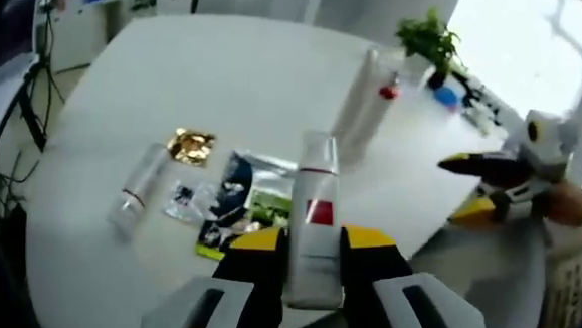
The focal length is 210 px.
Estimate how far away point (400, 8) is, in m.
2.092
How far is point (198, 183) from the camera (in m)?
0.234
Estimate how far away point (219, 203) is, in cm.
22.4
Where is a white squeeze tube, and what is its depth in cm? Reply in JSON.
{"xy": [314, 284], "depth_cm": 8.3}
